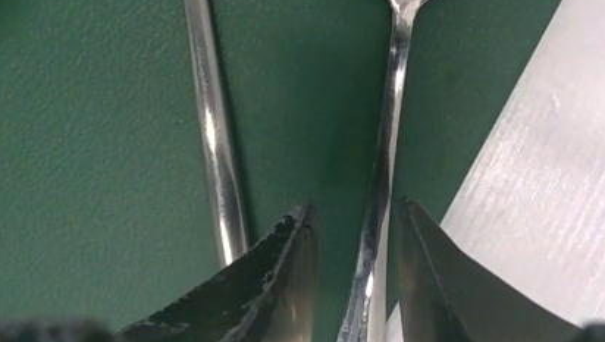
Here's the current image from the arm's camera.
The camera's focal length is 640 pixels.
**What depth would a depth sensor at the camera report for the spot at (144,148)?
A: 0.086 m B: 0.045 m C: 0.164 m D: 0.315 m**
C

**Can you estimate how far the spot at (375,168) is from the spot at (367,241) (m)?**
0.020 m

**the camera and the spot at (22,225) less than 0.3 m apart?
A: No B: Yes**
B

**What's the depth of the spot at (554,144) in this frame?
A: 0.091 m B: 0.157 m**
B

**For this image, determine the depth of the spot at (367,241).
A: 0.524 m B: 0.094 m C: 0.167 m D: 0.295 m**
C

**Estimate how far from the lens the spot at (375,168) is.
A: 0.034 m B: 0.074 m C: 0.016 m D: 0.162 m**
D

